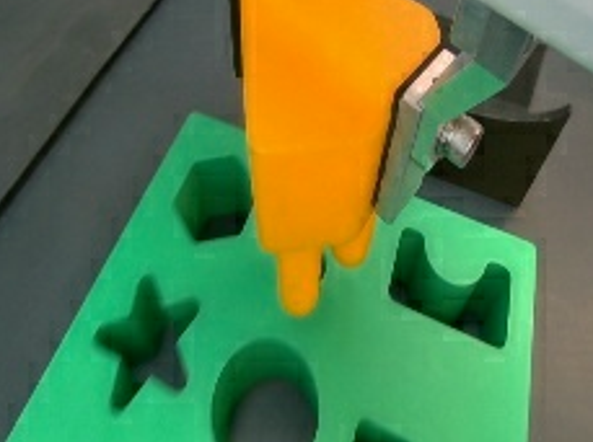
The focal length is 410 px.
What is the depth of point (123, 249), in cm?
24.0
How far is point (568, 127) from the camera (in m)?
0.336
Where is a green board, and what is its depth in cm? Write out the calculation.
Location: (413, 360)
Edges: (76, 321), (532, 321)
Apparent size = 532 - 76 = 456 px
Physical size ~ 24.5 cm
Depth = focal length * physical size / apparent size = 410 * 24.5 / 456 = 22.0 cm
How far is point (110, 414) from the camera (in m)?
0.198
